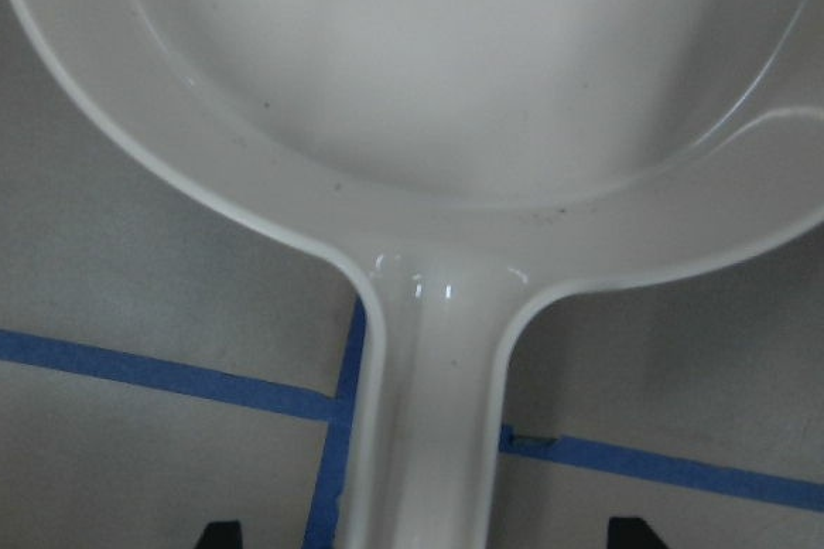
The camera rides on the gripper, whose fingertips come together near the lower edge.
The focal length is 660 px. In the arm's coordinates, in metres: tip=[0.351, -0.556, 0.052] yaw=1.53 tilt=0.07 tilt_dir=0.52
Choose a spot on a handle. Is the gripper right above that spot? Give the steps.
Handle: pixel (445, 316)
Going straight down, the gripper lands at: (423, 541)
Gap right in the picture: about 0.004 m
Gap up in the picture: about 0.058 m
Picture right, in the arm's axes = (cos(yaw), sin(yaw)) = (cos(1.53), sin(1.53)) = (0.041, 0.999)
Picture up, in the arm's axes = (-sin(yaw), cos(yaw)) = (-0.999, 0.041)
Move = gap right * picture right + gap up * picture up = 0.004 * (0.041, 0.999) + 0.058 * (-0.999, 0.041) = (-0.058, 0.006) m
New position = tip + move = (0.351, -0.556) + (-0.058, 0.006) = (0.293, -0.550) m
Length of the move = sqrt((-0.058)^2 + 0.006^2) = 0.058 m
Lined up (within 0.02 m)? 0.058 >= 0.02, so no
